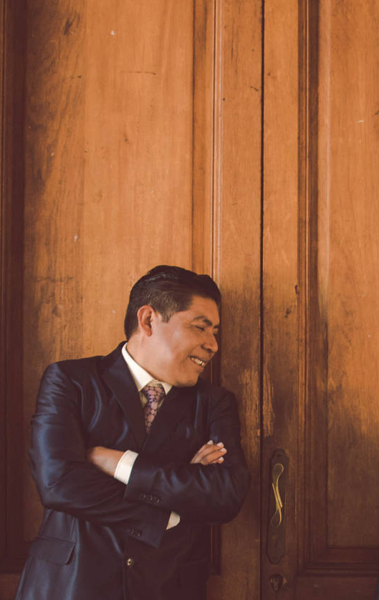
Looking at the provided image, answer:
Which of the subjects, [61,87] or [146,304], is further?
[61,87]

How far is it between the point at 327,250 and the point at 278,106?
0.50 metres

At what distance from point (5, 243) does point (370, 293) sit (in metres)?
1.23

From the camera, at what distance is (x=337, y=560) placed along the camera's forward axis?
267 cm

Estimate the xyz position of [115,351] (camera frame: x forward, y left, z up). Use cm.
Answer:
(255, 22, -16)

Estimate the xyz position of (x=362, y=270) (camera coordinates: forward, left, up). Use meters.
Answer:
(2.79, -0.58, 0.10)

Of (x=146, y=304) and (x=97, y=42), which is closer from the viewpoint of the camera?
(x=146, y=304)

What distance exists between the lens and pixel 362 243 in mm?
2805

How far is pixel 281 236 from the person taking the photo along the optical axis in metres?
2.80

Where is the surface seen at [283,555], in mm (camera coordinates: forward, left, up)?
(2652, -309, -848)

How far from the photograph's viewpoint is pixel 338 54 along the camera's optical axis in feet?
9.55

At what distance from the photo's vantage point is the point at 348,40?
9.55 ft

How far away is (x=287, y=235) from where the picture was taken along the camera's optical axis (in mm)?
2800

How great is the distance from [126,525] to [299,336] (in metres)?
0.90

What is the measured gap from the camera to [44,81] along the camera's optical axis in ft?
9.86

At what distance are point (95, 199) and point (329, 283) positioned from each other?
84cm

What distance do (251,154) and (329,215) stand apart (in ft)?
1.08

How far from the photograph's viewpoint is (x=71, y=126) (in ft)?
9.74

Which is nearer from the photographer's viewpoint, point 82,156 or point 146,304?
point 146,304

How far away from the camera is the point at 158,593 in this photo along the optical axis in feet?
7.60

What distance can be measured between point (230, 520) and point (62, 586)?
1.81 ft
